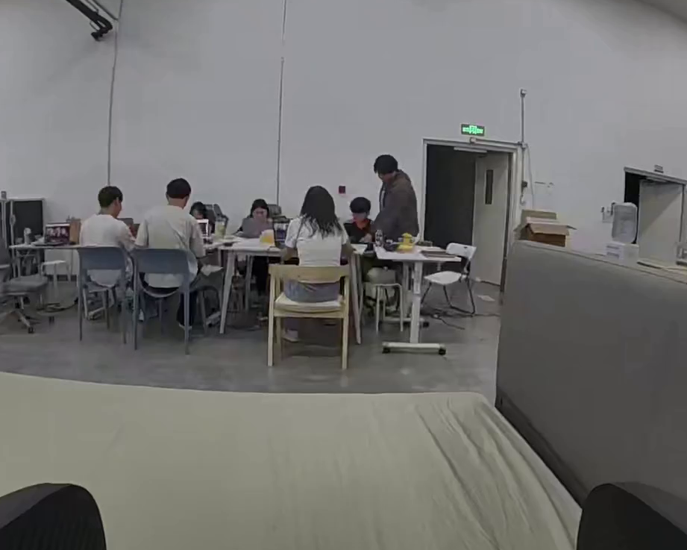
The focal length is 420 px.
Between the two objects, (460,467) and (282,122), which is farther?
(282,122)

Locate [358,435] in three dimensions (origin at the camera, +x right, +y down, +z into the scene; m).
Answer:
(0.040, 0.426, 1.079)

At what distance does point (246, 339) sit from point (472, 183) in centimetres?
490.1

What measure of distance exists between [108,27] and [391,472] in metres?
7.004

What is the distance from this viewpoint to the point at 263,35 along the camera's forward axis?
18.082ft

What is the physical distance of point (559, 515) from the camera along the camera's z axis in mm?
714

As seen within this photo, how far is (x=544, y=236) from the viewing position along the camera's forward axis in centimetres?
568.6

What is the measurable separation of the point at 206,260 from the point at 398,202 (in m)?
1.887

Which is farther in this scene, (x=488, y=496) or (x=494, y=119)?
(x=494, y=119)

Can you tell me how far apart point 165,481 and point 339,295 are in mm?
2223

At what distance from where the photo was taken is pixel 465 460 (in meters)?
0.948

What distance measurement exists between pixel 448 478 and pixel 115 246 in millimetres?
3118

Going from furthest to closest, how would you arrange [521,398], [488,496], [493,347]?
1. [493,347]
2. [521,398]
3. [488,496]

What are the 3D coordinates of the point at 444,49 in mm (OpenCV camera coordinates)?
(1517, -3382, 5709)

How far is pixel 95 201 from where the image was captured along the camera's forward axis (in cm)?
569.7

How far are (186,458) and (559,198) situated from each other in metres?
6.738

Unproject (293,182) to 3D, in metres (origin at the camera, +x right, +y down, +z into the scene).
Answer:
(-0.701, -1.304, 5.872)

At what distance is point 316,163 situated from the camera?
5856 mm

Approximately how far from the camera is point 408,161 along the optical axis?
5.941 m

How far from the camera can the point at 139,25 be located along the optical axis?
532.5cm

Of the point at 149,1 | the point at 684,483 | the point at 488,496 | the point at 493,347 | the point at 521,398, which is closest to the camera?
the point at 684,483

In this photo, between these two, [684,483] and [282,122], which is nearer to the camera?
[684,483]

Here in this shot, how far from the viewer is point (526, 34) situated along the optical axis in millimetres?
5723
